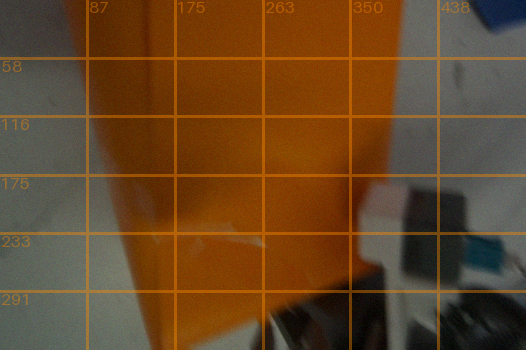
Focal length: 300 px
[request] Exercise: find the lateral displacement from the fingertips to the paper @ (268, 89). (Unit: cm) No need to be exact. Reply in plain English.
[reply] Relative to the jaws, the side-to-side position of the paper @ (268, 89) is 1cm left.
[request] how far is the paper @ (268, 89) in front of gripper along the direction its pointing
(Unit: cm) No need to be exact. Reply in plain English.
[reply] The paper @ (268, 89) lies ahead of the gripper tips, along the gripper axis, by 6cm.
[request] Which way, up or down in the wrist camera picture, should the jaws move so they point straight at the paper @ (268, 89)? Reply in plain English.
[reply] Aiming the end effector at the paper @ (268, 89) requires, in the camera image, a move up.
